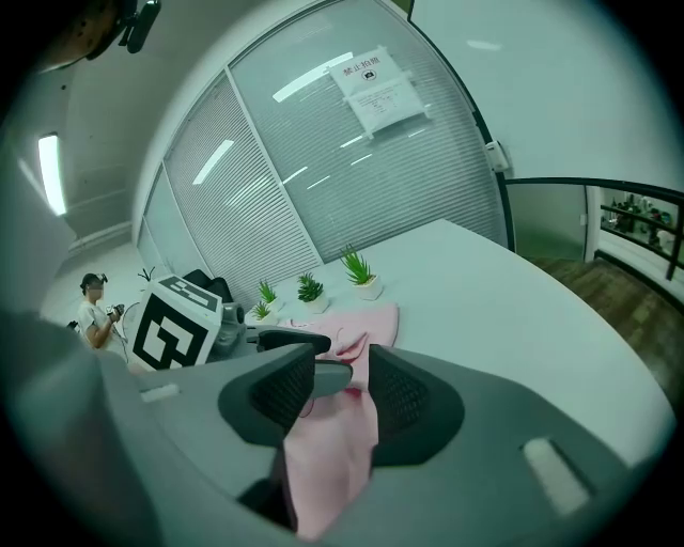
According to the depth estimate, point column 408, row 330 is 234mm from the camera.
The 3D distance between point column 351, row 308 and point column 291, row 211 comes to 738mm.
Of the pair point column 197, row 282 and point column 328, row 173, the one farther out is point column 197, row 282.
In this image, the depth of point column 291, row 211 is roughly 888mm.
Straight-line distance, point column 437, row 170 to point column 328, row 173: 547mm.
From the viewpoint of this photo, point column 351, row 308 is 374mm away.
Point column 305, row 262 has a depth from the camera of 1005mm.
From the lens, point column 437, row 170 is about 649mm away.
